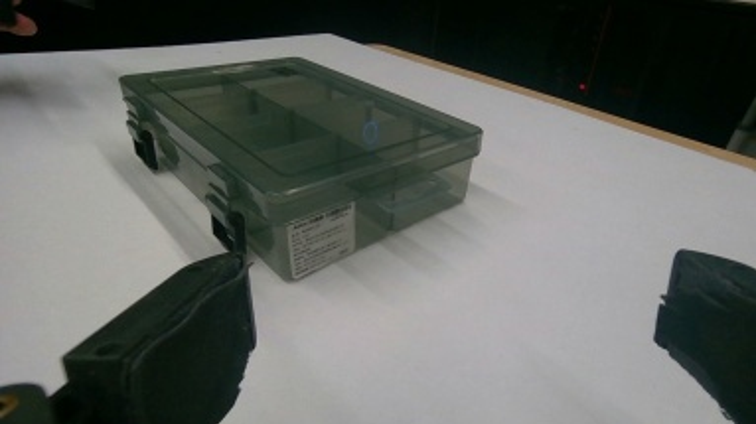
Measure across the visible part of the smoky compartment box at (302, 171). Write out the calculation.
True size: about 19.0 cm
Opposite edges: (128, 104), (422, 218)
Size in the image = sqrt((422 - 128)^2 + (218 - 104)^2) = 315 px
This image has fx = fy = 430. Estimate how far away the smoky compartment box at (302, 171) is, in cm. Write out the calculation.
Depth = focal length * true size / size in the image = 430 * 19.0 / 315 = 25.9 cm
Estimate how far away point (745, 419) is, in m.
0.07
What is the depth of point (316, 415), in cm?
14.0
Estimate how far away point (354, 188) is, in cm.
19.0
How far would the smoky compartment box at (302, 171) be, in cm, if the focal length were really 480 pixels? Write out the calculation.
Depth = focal length * true size / size in the image = 480 * 19.0 / 315 = 29.0 cm
